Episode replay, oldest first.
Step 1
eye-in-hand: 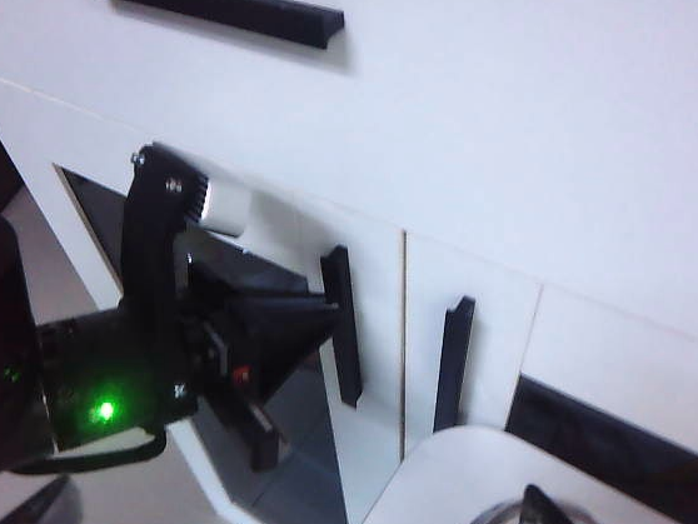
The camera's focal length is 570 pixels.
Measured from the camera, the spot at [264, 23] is 8.8 inches away.
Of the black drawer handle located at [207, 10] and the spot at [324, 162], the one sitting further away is the spot at [324, 162].
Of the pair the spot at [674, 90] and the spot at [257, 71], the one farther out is the spot at [257, 71].
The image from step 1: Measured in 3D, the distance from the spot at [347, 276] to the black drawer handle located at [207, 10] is 5.9 inches.
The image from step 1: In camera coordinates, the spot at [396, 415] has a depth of 15.8 inches.
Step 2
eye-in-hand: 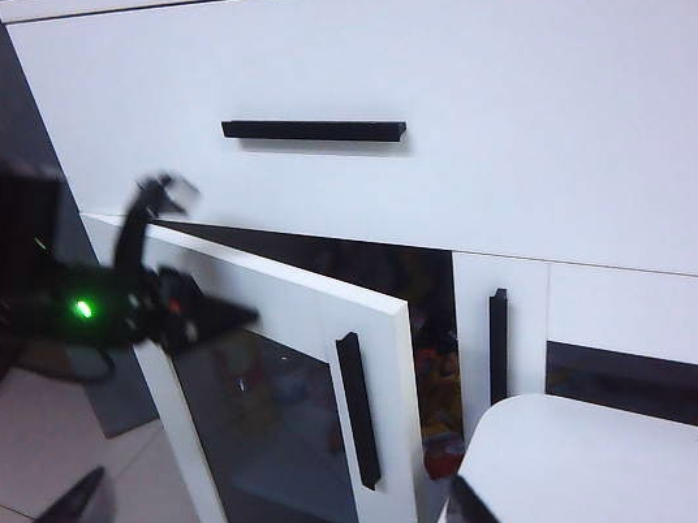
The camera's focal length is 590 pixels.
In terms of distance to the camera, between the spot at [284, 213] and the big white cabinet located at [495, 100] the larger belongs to the spot at [284, 213].
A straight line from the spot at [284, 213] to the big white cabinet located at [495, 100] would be 7.8 inches long.
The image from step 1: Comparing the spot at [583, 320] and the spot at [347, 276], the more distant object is the spot at [347, 276].
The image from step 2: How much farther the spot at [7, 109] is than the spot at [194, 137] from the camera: 22.9 inches.
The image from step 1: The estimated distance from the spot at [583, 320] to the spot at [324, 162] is 5.4 inches.
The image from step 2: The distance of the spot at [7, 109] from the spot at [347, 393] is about 38.0 inches.
